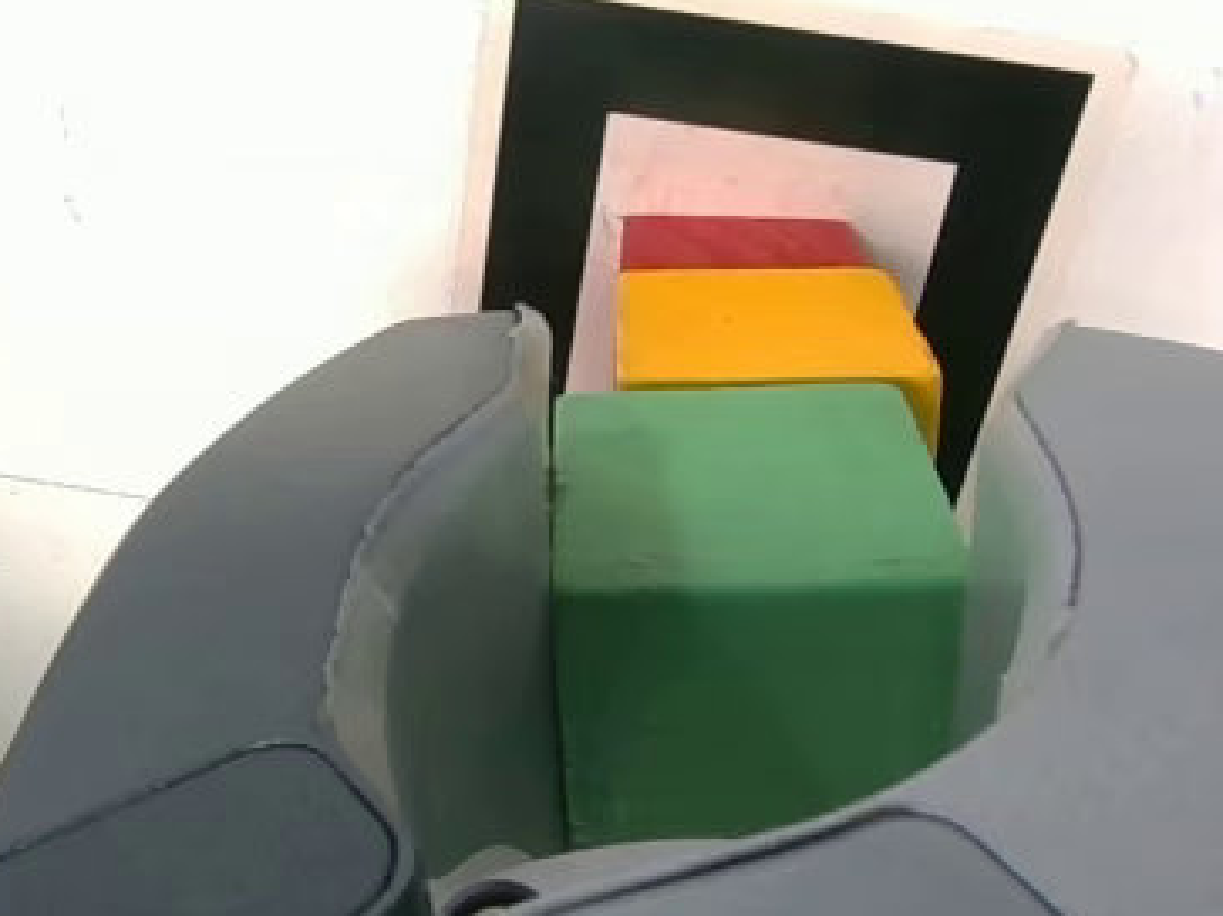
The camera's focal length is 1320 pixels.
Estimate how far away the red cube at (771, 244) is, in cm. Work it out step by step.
Real size ~ 4.3 cm
Edge pixels: (621, 244), (867, 244)
Apparent size = 867 - 621 = 246 px
Depth = focal length * real size / apparent size = 1320 * 4.3 / 246 = 23.1 cm
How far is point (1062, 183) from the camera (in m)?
0.227
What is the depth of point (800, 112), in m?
0.225
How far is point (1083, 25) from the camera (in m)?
0.214
